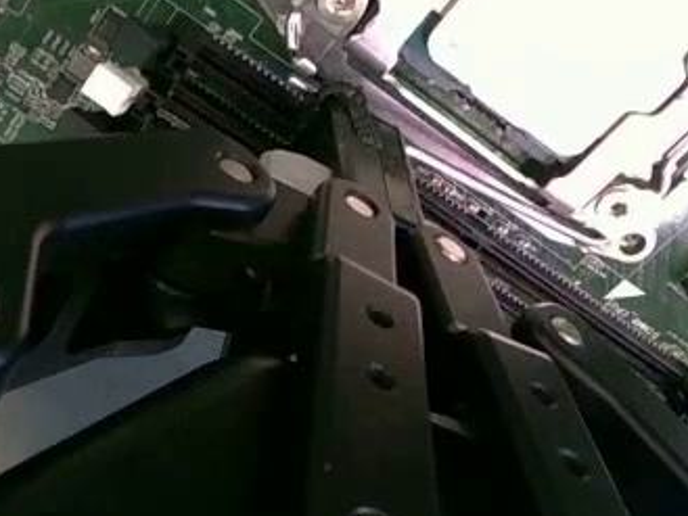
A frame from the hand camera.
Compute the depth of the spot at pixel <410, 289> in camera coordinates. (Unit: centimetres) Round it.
About 12 cm.

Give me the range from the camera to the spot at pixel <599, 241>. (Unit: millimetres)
About 179 mm.

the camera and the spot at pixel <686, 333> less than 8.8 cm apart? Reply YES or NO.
NO.

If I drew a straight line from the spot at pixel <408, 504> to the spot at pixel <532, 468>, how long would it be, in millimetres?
About 18 mm.

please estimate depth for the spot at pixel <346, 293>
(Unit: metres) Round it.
About 0.10 m.

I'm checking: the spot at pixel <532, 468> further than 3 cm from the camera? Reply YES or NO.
YES.

